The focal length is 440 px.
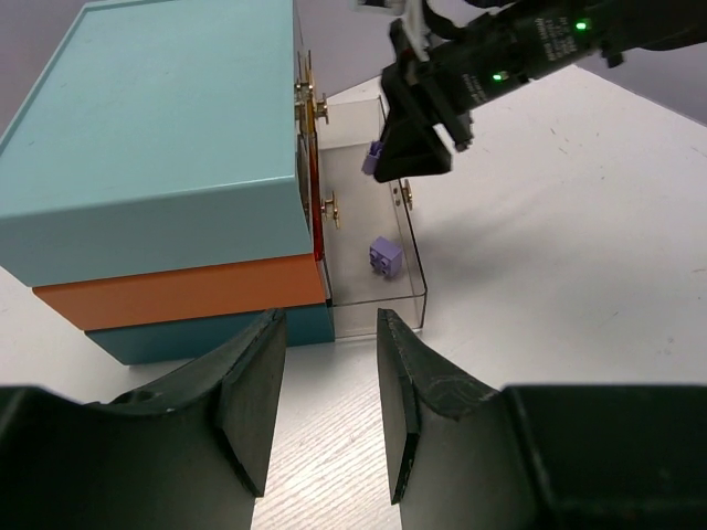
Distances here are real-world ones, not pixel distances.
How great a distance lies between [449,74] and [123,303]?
0.318 m

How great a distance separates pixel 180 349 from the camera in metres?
0.440

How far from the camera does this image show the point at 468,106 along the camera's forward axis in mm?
335

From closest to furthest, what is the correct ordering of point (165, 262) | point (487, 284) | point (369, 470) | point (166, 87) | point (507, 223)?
point (165, 262)
point (166, 87)
point (369, 470)
point (487, 284)
point (507, 223)

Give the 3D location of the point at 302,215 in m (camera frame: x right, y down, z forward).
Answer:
(-0.029, -0.036, 0.297)

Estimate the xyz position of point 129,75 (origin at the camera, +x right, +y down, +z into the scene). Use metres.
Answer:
(-0.187, -0.168, 0.372)

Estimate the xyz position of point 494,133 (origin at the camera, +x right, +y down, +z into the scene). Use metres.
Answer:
(0.221, -0.202, 0.640)

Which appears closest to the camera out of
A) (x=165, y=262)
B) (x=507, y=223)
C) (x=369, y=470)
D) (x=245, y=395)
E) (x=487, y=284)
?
(x=245, y=395)

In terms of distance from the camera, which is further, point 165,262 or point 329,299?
point 329,299

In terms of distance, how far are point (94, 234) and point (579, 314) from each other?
454 mm

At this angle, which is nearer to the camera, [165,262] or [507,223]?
[165,262]

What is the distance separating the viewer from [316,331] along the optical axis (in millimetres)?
434

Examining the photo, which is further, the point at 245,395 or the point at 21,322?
the point at 21,322

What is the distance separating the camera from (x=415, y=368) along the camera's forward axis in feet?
0.301

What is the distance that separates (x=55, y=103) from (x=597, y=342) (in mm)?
544

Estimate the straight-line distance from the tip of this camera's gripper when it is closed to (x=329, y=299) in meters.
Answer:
0.259

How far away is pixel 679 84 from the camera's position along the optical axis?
0.655 metres

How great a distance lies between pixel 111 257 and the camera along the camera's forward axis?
316mm

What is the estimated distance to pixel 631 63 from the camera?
27.77 inches

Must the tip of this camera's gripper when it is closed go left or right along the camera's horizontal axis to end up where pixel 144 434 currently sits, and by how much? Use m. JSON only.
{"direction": "left", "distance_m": 0.017}

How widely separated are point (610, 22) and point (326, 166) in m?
0.415

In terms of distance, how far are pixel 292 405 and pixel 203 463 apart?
376mm

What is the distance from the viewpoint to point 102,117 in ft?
1.108

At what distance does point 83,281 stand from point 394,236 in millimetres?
339

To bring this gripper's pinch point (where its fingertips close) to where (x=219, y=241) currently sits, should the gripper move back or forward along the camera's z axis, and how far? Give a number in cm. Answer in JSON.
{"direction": "forward", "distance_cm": 16.1}

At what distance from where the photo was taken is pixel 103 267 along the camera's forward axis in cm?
32.3

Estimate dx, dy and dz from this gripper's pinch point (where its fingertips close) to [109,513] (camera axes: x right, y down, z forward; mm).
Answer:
(-20, 10, -103)
